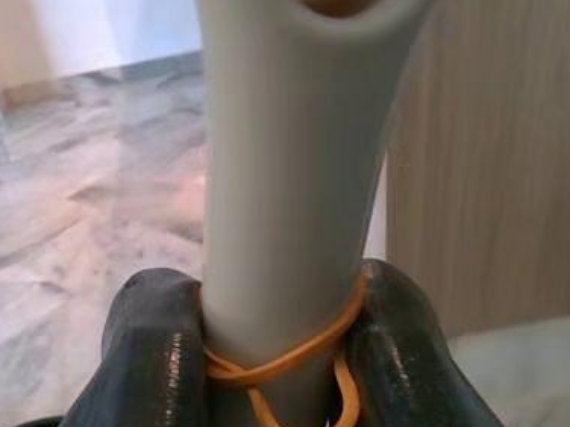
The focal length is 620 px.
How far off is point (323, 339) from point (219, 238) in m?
0.017

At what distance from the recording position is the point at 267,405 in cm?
7.4

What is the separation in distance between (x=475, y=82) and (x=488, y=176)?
0.540 ft

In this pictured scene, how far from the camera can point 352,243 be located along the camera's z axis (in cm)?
7.5

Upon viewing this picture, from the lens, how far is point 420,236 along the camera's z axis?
1.079m

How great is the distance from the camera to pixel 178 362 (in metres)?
0.067

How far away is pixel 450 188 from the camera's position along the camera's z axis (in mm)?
1040

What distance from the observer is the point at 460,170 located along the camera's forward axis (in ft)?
3.370

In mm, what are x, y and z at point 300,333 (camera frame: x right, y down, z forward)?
(2, 14, 73)

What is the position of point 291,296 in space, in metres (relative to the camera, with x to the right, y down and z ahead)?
(0.001, 0.009, 0.071)

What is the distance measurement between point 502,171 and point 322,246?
103.4 centimetres

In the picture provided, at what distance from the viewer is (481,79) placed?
959 mm

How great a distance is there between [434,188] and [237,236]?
996 millimetres

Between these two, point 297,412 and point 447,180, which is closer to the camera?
point 297,412

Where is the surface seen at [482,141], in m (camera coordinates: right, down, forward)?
(0.305, -0.110, 1.010)

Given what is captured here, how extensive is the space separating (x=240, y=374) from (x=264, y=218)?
2.0 cm

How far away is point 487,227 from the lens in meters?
1.095

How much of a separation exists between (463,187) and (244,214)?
3.342 feet

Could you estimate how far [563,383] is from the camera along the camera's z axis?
3.589 feet
